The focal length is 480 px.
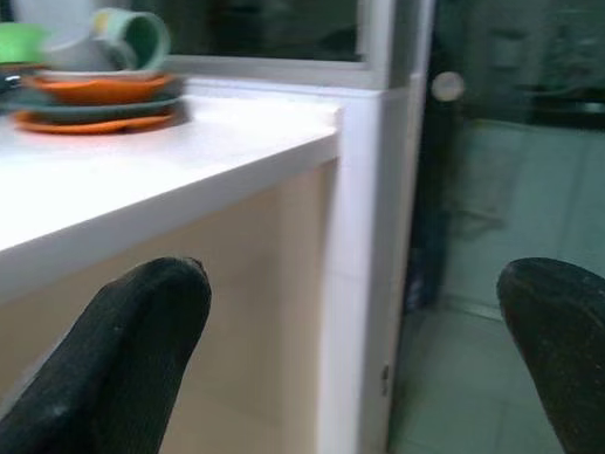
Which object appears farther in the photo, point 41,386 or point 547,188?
point 547,188

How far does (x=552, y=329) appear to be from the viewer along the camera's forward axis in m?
0.080

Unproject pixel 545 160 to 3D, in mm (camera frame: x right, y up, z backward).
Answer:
(434, 118, -833)

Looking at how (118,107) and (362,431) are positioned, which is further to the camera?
(362,431)

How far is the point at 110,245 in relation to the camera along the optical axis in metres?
0.377

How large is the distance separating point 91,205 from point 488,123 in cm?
69.5

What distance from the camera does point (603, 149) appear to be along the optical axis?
31.99 inches

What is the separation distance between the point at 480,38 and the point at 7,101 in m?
0.830

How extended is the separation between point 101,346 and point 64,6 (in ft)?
3.479

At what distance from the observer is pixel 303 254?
722 millimetres

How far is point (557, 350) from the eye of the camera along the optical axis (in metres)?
0.079

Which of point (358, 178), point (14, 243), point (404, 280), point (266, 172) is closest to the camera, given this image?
point (14, 243)

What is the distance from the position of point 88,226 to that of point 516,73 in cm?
74.5

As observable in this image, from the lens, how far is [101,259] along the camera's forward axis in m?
0.371

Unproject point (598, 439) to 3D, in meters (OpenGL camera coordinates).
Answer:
(0.045, -0.032, -0.070)

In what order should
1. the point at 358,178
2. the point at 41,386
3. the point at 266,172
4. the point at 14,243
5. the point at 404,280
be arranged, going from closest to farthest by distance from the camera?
the point at 41,386 < the point at 14,243 < the point at 266,172 < the point at 358,178 < the point at 404,280

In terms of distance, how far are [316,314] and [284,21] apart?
0.511 m

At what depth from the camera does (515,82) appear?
2.667 feet

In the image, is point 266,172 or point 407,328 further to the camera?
point 407,328

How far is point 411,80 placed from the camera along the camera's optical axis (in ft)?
2.610

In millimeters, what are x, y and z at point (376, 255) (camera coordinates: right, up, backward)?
(122, -48, -787)

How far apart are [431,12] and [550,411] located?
825 millimetres

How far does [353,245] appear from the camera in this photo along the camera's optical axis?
75.7cm
